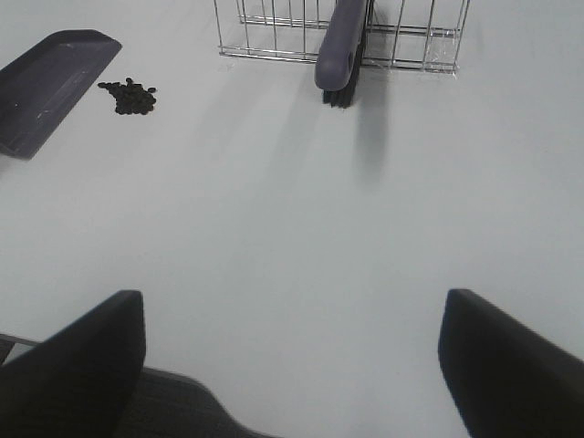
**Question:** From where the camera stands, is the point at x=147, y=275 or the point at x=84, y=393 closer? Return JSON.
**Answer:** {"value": "point at x=84, y=393"}

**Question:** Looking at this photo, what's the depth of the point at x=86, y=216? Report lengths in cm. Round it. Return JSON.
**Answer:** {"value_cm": 44}

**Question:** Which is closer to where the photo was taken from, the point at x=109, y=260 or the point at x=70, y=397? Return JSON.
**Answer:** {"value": "point at x=70, y=397"}

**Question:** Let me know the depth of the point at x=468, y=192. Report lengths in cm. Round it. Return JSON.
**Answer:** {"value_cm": 44}

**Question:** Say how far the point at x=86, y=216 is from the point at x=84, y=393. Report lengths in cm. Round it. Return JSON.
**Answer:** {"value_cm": 38}

